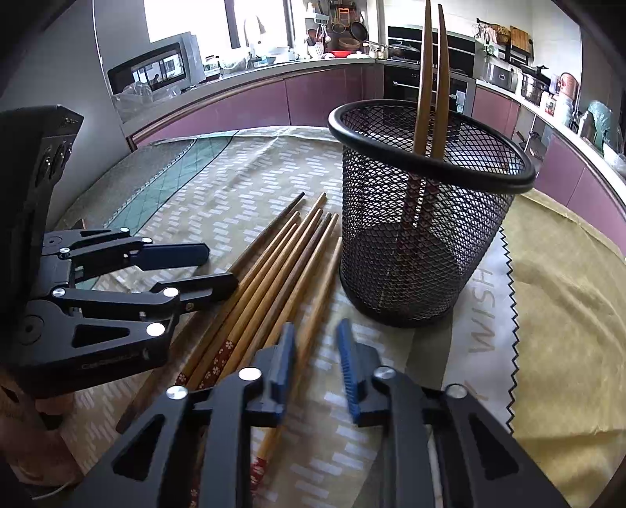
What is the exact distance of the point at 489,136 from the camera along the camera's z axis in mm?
84

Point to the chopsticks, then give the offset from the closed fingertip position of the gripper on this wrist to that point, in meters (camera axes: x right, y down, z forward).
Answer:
[273, 281], offset (-0.027, -0.029, 0.020)

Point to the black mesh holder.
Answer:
[423, 218]

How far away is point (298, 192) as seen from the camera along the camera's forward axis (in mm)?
215

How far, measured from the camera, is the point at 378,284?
115 mm

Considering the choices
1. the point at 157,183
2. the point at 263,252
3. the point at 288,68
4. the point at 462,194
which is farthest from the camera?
the point at 288,68

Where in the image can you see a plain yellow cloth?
[567,296]

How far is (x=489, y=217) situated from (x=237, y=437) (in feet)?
0.342

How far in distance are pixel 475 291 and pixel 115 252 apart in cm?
24.0

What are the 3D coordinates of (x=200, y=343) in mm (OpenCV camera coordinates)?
(-68, 43, 127)

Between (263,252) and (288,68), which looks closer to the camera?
(263,252)

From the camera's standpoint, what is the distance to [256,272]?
15.8cm

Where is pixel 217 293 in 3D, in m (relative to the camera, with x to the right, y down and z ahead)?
(-0.059, 0.014, 0.138)

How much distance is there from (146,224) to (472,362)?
1.023 ft

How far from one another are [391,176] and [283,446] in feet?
0.408

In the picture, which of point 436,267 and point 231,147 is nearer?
point 436,267

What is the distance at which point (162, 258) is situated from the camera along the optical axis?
0.142 metres

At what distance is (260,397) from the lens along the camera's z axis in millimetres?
70

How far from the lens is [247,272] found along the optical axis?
163mm

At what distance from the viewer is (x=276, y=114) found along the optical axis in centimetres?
90.3
